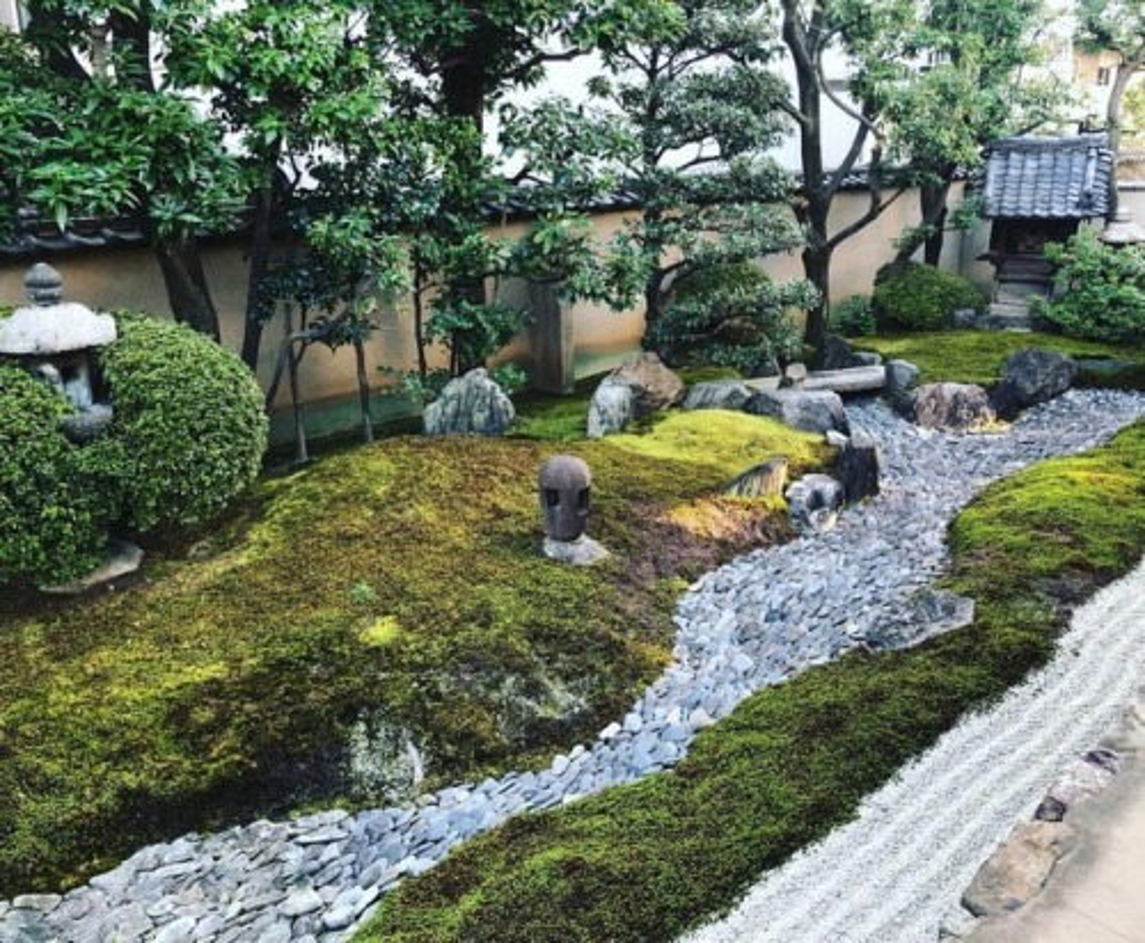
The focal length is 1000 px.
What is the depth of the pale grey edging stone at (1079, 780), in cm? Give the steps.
Opposite edges: (1048, 794), (1119, 767)
True size ≈ 31.7 cm
Size in pixels = sqrt((1119 - 1048)^2 + (794 - 767)^2) = 76 px
Depth = focal length * true size / size in pixels = 1000 * 31.7 / 76 = 417.1 cm
